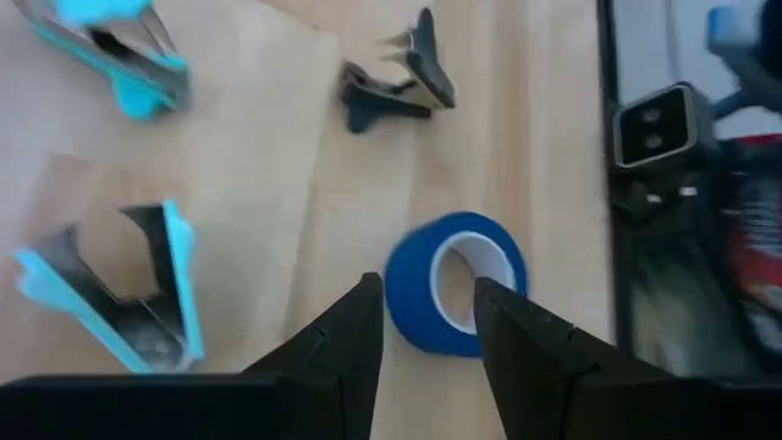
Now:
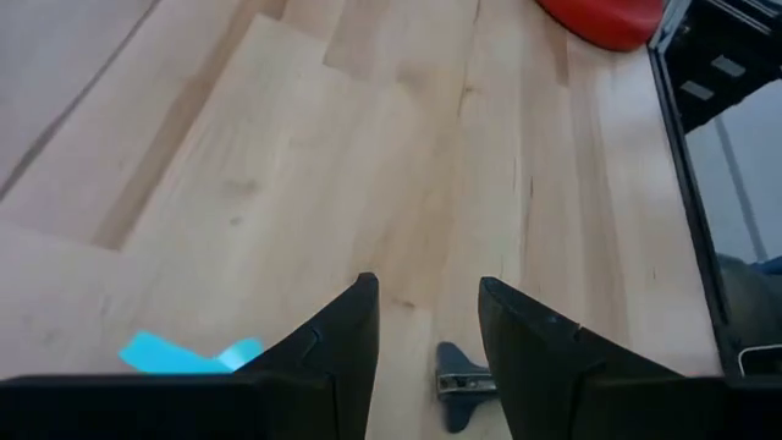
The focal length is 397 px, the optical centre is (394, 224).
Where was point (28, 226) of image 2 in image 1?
out of view
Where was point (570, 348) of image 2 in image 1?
on the gripper
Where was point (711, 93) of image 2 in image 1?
out of view
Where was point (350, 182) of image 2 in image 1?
out of view
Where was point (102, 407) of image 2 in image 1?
on the gripper
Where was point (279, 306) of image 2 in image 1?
[186, 23]
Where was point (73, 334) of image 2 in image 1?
out of view
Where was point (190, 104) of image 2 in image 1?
out of view
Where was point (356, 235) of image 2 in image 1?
out of view
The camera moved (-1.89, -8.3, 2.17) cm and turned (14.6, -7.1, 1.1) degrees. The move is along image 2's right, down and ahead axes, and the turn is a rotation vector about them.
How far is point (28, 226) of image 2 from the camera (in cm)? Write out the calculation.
In image 1: out of view, so can't triangulate
Estimated depth ≈ 16.9 cm
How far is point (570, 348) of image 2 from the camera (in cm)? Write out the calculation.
In image 1: it moves with the camera, so can't triangulate
Estimated depth ≈ 6.6 cm
